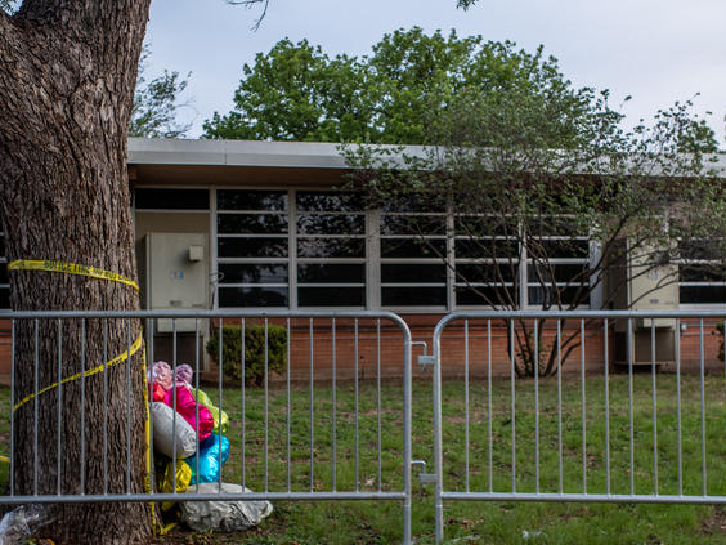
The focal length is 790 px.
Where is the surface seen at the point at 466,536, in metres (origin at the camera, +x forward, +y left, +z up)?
(4.81, -0.63, -1.61)

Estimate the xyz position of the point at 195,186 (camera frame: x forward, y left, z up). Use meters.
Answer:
(13.02, 2.78, 1.42)

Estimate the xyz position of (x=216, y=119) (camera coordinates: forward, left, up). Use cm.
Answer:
(3283, 608, 637)

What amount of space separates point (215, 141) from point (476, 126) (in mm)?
3913

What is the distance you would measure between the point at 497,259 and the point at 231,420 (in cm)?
636

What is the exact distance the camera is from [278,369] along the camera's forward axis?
37.5ft

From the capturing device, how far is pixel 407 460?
4.64 m

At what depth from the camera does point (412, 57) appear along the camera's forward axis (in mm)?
32183

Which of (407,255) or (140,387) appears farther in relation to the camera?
(407,255)

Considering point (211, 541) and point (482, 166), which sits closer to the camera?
point (211, 541)

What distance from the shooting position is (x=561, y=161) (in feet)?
36.7

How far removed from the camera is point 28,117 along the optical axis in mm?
4467

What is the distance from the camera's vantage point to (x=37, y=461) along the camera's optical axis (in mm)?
4508

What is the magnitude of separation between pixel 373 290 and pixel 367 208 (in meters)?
1.54

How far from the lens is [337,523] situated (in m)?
4.98

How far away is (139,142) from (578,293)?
267 inches

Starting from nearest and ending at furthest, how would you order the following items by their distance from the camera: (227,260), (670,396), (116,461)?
(116,461)
(670,396)
(227,260)

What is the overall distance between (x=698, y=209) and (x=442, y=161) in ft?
11.7

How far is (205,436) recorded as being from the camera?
5149 mm

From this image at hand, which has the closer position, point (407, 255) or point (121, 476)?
point (121, 476)

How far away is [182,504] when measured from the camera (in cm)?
488

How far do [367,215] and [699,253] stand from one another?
17.1ft

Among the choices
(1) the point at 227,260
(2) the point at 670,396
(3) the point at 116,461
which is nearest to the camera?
(3) the point at 116,461
